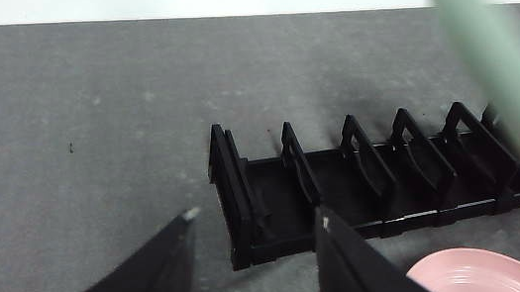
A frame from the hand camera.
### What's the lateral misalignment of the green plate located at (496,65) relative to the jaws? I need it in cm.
For the green plate located at (496,65): 14.9 centimetres to the right.

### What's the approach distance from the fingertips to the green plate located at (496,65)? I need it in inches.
It's 6.7 inches.

